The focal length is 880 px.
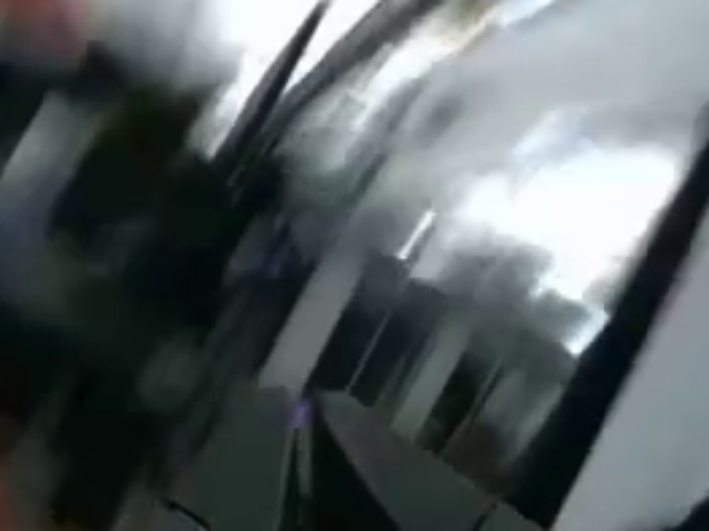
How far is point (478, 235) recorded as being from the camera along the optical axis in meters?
3.229

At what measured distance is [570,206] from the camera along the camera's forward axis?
10.439 ft

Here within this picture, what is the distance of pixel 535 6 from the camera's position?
3065mm

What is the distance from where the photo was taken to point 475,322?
3.298 metres

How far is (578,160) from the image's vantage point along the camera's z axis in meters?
3.198

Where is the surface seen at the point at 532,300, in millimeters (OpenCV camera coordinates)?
(628, 129, 3306)

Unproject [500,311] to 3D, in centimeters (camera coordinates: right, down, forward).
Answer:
(51.3, 16.8, 330.2)

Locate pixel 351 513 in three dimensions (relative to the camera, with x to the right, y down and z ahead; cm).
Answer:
(-0.1, 2.3, 8.1)

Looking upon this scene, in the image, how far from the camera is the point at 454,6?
313.5 centimetres

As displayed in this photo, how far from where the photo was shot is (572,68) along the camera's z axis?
3.054 m

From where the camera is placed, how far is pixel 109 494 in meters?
0.760

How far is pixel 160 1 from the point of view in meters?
3.154
